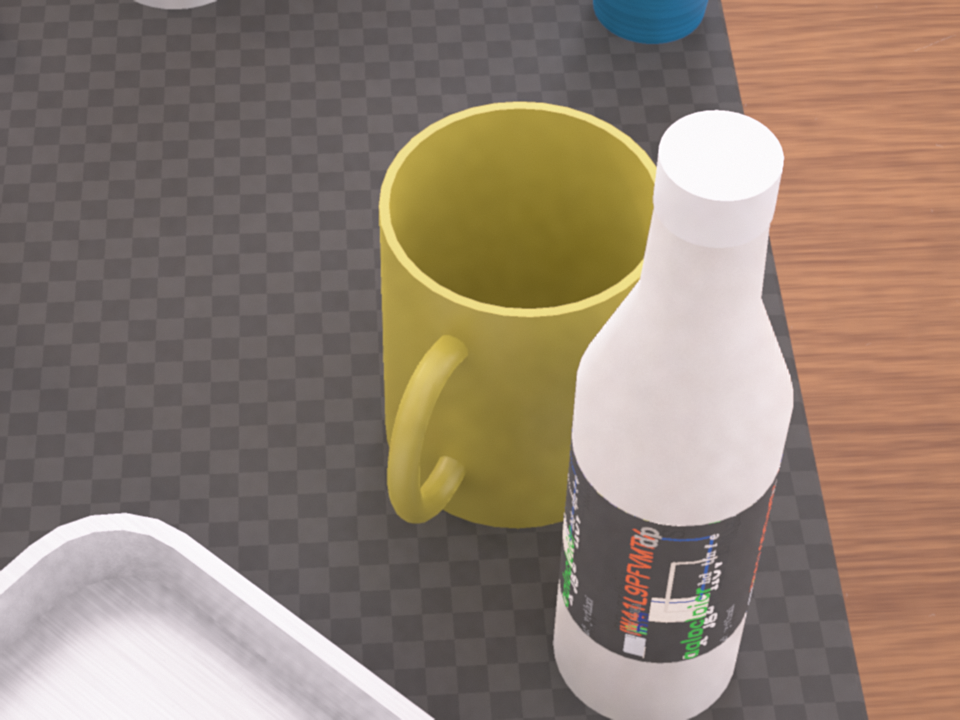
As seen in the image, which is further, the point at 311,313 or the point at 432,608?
the point at 311,313

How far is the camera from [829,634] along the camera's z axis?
0.69 m

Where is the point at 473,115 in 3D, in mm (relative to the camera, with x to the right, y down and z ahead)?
(-2, -79, 678)

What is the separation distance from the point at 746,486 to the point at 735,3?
1.56m

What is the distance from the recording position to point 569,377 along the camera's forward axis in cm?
65.3

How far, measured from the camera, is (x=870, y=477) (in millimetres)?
1724

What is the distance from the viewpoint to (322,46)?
2.820 feet

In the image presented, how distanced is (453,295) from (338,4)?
282mm

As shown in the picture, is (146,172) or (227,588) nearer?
(227,588)

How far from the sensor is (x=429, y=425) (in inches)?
27.02

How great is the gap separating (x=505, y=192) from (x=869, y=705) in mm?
981

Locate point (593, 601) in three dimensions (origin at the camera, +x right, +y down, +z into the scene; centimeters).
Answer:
(3.4, 7.2, 62.6)

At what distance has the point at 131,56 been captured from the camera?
0.85 metres

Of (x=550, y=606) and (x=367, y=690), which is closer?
(x=367, y=690)

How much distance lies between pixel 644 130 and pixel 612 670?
0.27m

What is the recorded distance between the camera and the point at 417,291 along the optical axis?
638 mm

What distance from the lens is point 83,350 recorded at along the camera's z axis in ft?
2.49
